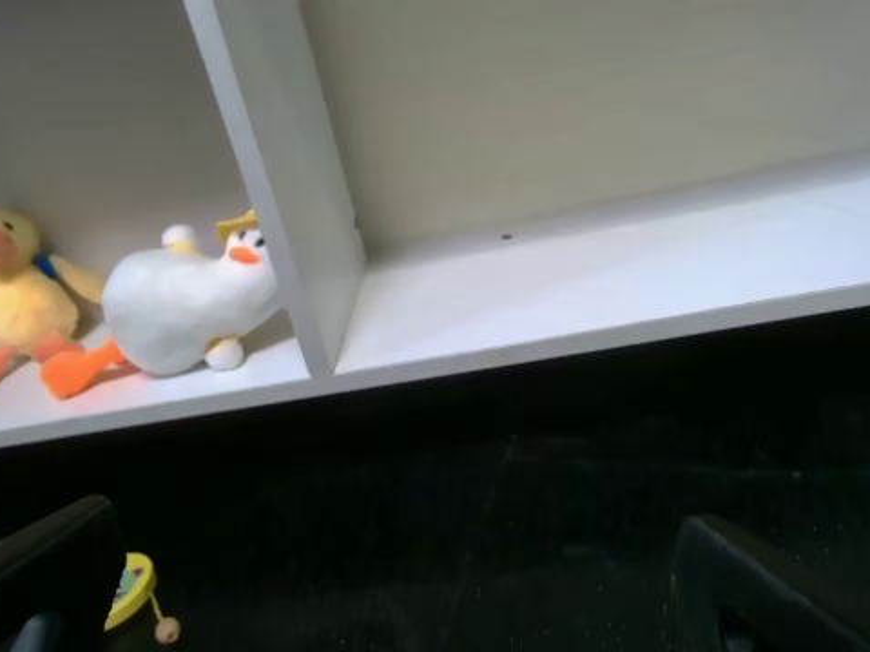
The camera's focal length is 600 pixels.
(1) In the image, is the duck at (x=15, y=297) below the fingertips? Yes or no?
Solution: no
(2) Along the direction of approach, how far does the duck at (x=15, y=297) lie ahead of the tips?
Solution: 30.2 cm
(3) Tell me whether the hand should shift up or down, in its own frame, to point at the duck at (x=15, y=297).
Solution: down
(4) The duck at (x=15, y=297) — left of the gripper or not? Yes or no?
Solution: yes
